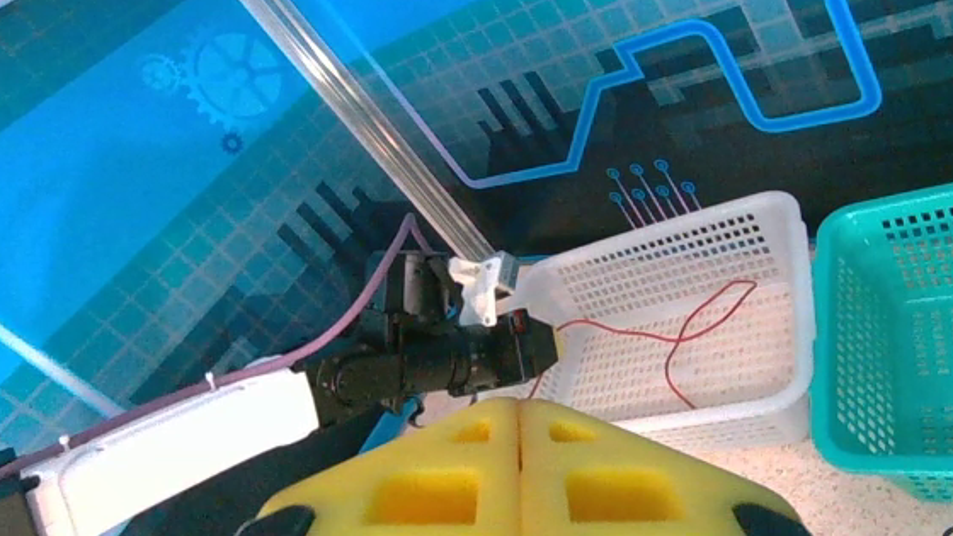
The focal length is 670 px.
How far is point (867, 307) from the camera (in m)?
0.585
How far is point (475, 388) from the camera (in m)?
0.603
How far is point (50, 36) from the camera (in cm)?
74.6
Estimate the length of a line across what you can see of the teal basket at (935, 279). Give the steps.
True size ≈ 24.7 cm
Edge pixels: (932, 189), (932, 499)
Size in the image = 499 - 189 = 310 px
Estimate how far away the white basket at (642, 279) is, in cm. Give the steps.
True size ≈ 24.4 cm
Edge pixels: (645, 226), (707, 445)
Size in the image = √((707 - 645)² + (445 - 226)²) = 228 px
Distance from the camera = focal length × true size / size in the image = 670 × 24.4 / 228 = 71.7 cm
